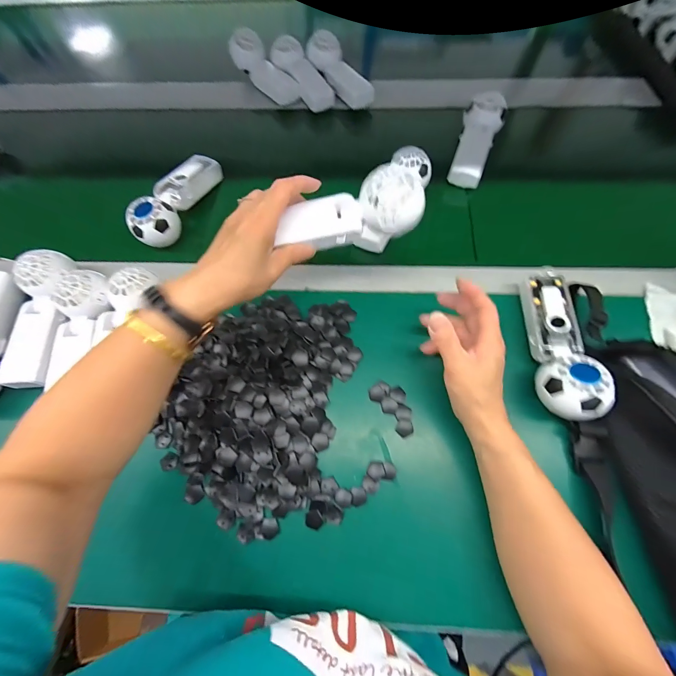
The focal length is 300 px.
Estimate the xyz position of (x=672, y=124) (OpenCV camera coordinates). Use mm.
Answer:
(618, -395, 562)

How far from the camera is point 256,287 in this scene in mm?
271

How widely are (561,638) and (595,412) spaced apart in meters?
0.186

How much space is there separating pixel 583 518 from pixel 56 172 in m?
0.947

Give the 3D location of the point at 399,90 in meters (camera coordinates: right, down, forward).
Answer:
(0.116, -0.463, 0.569)

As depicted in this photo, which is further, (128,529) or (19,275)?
(19,275)

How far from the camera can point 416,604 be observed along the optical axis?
0.309 metres

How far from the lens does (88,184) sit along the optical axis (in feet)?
1.982

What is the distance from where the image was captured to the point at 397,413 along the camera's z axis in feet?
1.124

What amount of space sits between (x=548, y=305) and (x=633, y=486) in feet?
0.639

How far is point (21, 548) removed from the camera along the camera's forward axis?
0.181 m

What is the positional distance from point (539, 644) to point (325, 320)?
0.350 m

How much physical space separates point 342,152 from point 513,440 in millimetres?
613

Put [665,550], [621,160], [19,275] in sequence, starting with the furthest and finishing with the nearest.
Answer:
1. [621,160]
2. [19,275]
3. [665,550]

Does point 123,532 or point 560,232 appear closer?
point 123,532

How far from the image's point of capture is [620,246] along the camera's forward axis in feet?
1.806

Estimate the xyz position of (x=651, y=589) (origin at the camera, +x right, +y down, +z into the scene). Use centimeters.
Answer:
(28.4, 22.8, 27.6)

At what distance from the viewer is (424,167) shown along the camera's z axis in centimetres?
43.6

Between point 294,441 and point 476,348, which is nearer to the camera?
point 476,348

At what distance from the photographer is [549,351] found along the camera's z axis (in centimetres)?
33.6

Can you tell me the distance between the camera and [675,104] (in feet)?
1.752

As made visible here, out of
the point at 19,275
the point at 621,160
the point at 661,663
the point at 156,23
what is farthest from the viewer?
the point at 156,23

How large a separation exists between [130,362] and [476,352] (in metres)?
0.293
